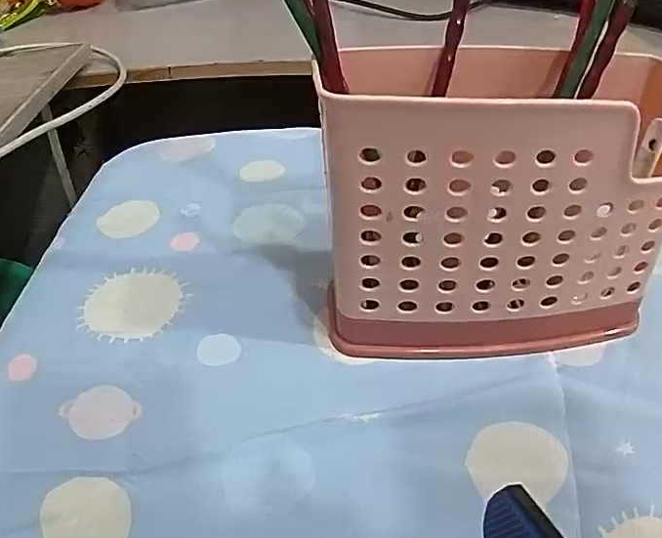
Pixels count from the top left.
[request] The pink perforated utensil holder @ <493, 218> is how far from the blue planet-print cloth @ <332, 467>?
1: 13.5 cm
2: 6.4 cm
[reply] 1
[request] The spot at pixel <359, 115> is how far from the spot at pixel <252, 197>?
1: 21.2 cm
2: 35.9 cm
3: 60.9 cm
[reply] 1
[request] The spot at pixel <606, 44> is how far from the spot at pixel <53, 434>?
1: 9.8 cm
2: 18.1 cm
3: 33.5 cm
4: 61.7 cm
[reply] 3
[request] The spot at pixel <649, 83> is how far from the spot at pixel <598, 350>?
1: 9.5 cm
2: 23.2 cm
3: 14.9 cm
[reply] 3
